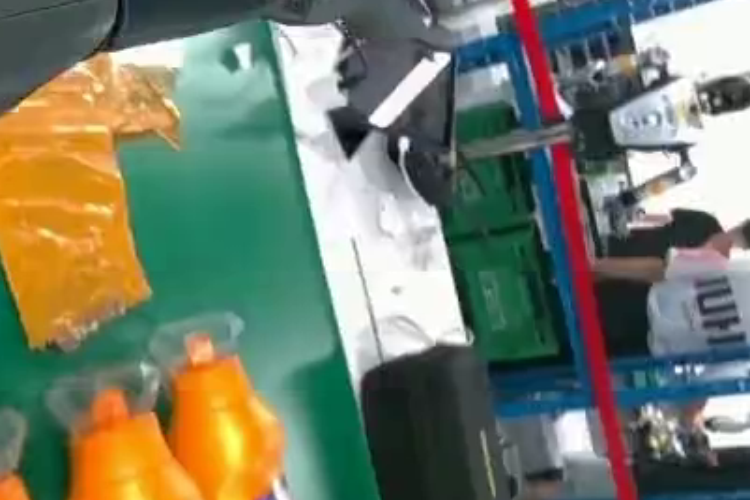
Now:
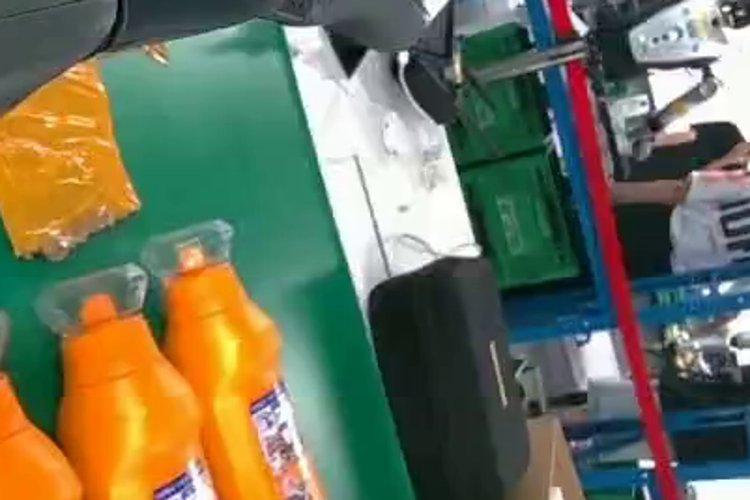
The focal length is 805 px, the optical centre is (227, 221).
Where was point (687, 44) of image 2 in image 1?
[666, 128]
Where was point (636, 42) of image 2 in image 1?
[617, 124]
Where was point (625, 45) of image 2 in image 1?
[606, 127]
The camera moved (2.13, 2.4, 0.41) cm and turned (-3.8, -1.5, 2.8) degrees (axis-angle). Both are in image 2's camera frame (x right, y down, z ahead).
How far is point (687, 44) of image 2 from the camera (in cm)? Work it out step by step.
Match in image 1: (666, 128)
Lens distortion: small
Corrected for the turn = (666, 128) rotated by (3.8, 1.5, -2.8) degrees = (692, 49)
Disparity in x = 692 − 687 = 5 px, too small to triangulate
Depth by eye ≈ 316.6 cm
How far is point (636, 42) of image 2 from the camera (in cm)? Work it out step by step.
Match in image 1: (617, 124)
Lens distortion: small
Corrected for the turn = (617, 124) rotated by (3.8, 1.5, -2.8) degrees = (641, 48)
Disparity in y = 48 − 42 = 6 px, too small to triangulate
Depth by eye ≈ 323.4 cm
